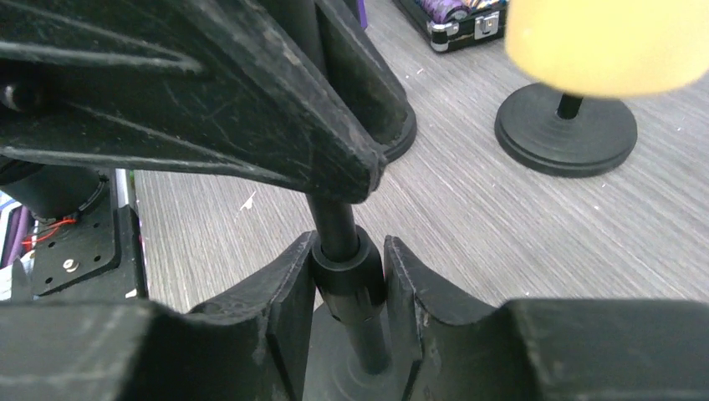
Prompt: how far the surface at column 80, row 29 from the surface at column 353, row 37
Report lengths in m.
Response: The straight-line distance between the surface at column 80, row 29 and the surface at column 353, row 37 is 0.047 meters.

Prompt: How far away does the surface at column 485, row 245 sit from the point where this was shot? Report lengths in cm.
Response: From the viewpoint of this photo, the surface at column 485, row 245 is 27.3 centimeters away.

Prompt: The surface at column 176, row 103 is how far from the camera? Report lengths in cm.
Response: The estimated depth of the surface at column 176, row 103 from the camera is 6.7 centimeters.

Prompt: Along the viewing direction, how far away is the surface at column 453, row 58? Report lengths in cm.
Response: The surface at column 453, row 58 is at a depth of 42.1 centimeters.

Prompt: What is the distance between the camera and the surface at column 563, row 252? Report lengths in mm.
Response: In this image, the depth of the surface at column 563, row 252 is roughly 260 millimeters.

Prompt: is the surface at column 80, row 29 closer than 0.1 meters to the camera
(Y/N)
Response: Y

